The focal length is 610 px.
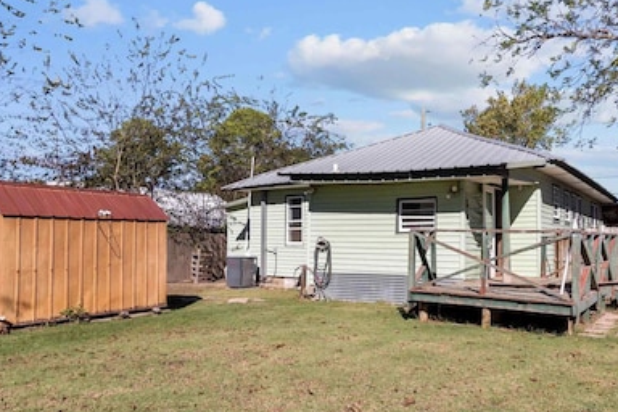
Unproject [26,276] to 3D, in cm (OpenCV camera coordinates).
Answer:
(-427, 104, 969)

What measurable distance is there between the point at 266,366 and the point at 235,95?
68.0 ft

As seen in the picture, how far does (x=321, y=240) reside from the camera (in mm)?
13806

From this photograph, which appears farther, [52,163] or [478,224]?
[52,163]

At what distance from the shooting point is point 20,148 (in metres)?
18.4

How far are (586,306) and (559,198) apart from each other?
6554 mm

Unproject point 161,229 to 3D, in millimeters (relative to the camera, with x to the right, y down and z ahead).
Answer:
(-2742, 417, 11722)

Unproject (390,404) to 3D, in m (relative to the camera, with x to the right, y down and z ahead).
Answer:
(0.71, 1.71, 5.38)

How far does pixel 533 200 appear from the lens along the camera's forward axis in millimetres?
13161

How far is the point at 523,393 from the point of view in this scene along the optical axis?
5.63 metres

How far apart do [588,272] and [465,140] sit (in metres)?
4.73

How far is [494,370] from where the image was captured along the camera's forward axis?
6.55 m

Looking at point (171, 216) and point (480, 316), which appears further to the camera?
point (171, 216)

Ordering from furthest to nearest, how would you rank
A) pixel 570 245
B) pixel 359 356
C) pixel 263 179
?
1. pixel 263 179
2. pixel 570 245
3. pixel 359 356

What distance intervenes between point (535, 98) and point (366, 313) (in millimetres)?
21408

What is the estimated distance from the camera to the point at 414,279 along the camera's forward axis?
34.6 feet

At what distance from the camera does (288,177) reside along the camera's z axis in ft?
46.5

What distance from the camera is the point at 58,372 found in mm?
6854

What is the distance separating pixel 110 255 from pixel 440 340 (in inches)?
232

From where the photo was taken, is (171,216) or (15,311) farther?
(171,216)

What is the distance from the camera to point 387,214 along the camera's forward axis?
12.9 metres

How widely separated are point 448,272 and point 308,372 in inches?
237

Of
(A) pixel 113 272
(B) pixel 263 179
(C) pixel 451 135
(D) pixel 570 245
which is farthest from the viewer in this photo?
(B) pixel 263 179
